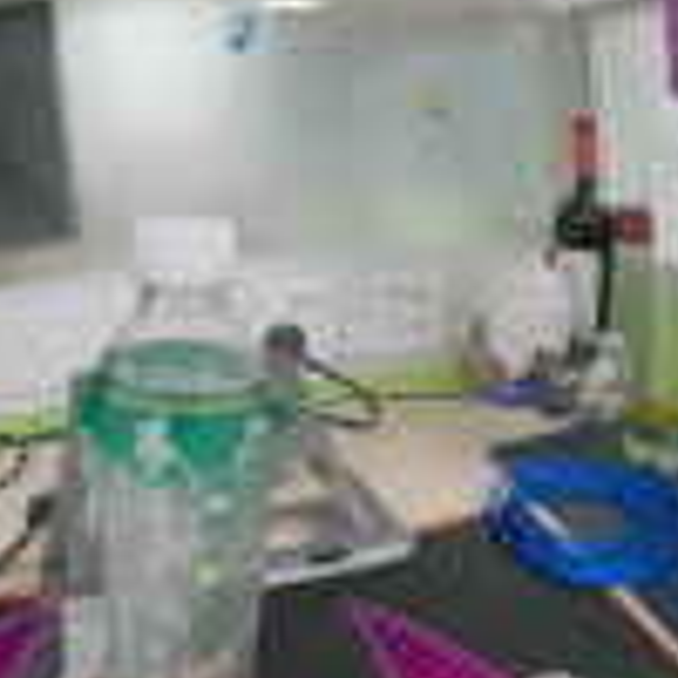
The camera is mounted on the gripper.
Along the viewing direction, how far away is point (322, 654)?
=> I'd estimate 10.8 in.
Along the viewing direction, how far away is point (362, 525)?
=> I'd estimate 14.5 in.
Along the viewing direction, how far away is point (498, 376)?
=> I'd estimate 20.9 in.
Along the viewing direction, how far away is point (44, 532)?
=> I'd estimate 14.0 in.
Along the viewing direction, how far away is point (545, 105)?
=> I'd estimate 23.9 in.
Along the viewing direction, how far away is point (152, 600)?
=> I'd estimate 6.3 in.
